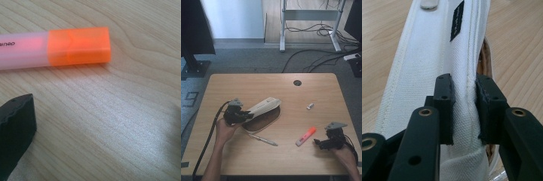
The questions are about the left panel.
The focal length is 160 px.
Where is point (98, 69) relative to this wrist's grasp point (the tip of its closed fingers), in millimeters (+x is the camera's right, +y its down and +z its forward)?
(-8, -21, 2)

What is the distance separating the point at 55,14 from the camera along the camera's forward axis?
0.447 ft

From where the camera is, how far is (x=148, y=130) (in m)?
0.097

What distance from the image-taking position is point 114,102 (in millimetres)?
105

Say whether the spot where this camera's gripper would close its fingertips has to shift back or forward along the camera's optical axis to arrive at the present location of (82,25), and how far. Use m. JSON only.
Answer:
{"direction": "forward", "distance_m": 0.018}

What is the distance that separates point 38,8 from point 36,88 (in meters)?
0.075

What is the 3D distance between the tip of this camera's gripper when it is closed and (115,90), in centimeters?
0.8

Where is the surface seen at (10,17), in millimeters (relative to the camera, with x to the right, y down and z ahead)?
(-66, -60, 137)

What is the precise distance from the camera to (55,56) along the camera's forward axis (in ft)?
0.339

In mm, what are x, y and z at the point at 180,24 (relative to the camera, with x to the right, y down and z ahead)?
(72, -52, 126)

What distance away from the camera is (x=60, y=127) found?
100 millimetres

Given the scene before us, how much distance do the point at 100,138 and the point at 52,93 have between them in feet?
0.140

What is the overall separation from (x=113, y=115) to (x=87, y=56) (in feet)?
0.132

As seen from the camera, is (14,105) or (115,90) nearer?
(14,105)

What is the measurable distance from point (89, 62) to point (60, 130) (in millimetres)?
46

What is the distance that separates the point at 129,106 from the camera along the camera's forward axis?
0.103m

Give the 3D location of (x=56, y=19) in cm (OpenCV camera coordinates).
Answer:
(-2.7, -5.8, 13.4)

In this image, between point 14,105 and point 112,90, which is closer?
point 14,105

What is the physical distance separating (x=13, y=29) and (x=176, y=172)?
150 millimetres

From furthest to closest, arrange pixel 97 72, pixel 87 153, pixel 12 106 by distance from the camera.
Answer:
pixel 97 72, pixel 87 153, pixel 12 106

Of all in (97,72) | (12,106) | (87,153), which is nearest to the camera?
(12,106)

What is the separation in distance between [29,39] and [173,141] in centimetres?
10.9

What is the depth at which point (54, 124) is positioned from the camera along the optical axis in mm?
101

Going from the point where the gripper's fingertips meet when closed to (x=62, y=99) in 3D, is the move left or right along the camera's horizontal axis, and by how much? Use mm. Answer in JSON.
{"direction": "left", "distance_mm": 31}

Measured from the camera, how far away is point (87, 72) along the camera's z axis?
0.373ft

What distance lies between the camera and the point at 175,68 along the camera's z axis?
0.111m
